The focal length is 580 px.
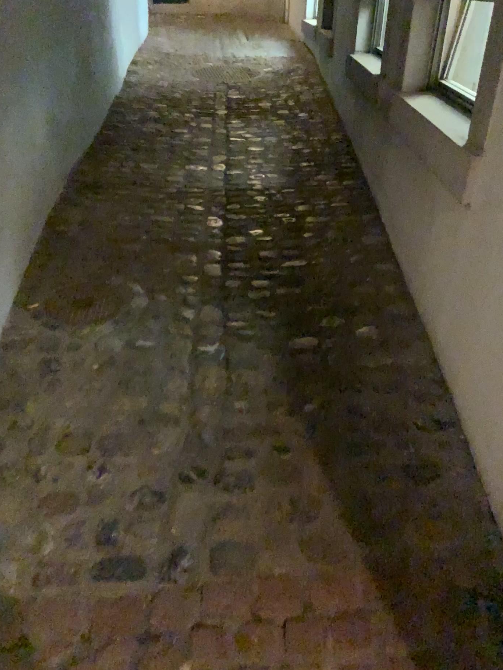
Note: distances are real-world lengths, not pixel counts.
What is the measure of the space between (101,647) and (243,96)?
4.48m

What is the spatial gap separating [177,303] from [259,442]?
2.54 ft

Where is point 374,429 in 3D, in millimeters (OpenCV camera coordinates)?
(353, 272, 1677)

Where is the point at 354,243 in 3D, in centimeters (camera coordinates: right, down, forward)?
(47, -41, 262)

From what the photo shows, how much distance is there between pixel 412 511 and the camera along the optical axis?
145 cm

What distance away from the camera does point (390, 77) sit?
264cm

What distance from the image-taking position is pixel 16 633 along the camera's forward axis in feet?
3.90

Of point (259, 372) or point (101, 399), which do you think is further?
point (259, 372)

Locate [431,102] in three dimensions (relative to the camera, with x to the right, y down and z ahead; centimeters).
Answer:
(69, -89, 221)

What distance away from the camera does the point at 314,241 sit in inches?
104

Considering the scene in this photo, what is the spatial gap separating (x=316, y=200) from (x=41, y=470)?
2.03 m

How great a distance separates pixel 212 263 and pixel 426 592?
159cm

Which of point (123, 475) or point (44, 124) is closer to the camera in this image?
point (123, 475)

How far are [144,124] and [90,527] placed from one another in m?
3.36

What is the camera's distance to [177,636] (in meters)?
1.21

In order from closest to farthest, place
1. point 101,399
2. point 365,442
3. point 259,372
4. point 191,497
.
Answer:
1. point 191,497
2. point 365,442
3. point 101,399
4. point 259,372

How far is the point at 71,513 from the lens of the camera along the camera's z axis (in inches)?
56.1

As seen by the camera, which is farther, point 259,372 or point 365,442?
point 259,372

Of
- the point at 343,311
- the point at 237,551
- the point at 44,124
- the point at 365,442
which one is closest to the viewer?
the point at 237,551

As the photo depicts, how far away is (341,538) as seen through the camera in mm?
1392

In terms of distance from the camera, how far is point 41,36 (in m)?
2.62

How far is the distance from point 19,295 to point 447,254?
152 centimetres

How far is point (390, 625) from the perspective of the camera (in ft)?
3.99
